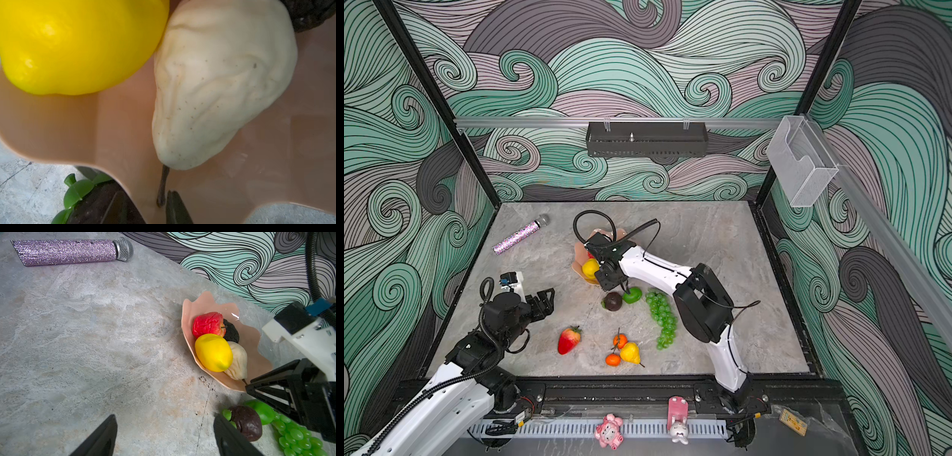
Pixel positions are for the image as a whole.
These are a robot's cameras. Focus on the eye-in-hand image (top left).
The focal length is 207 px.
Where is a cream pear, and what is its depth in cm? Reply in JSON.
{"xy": [218, 75], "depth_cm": 8.0}
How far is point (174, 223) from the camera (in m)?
0.073
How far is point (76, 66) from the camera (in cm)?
7.0
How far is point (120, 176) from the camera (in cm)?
10.6
